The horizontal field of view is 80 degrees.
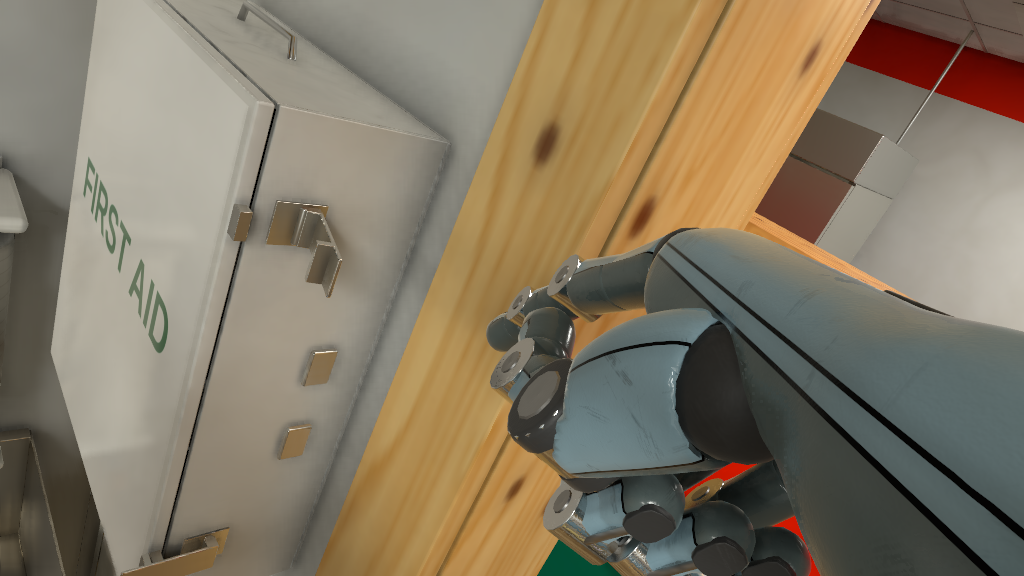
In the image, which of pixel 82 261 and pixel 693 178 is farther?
pixel 82 261

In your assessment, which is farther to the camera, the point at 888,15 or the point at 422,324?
the point at 888,15

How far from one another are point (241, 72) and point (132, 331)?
0.23 m

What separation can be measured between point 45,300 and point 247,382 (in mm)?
555

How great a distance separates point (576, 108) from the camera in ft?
1.01

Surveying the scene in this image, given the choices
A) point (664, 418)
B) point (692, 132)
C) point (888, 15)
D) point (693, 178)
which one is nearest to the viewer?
point (664, 418)

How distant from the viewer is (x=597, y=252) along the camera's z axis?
31.9 cm

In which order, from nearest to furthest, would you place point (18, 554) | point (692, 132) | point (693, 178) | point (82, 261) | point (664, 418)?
1. point (664, 418)
2. point (692, 132)
3. point (693, 178)
4. point (82, 261)
5. point (18, 554)

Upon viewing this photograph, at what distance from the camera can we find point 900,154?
3196 mm

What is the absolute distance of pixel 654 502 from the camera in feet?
0.44

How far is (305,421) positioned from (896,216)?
424.9 cm

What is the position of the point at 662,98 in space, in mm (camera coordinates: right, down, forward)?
(69, -87, 282)

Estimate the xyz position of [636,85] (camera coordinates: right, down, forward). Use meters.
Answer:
(0.058, -0.094, 0.284)

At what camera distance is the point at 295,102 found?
1.096ft

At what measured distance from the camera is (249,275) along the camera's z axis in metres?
0.36

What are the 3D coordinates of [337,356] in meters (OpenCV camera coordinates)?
(-0.126, 0.049, 0.443)

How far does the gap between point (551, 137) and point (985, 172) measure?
13.834 ft

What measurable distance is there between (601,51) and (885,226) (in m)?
4.25

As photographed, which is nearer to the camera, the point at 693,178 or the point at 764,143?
the point at 693,178

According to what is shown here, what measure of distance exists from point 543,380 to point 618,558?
4.8cm

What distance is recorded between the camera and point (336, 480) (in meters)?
0.51

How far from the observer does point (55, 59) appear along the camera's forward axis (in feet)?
2.12

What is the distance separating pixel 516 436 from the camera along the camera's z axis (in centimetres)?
13.8
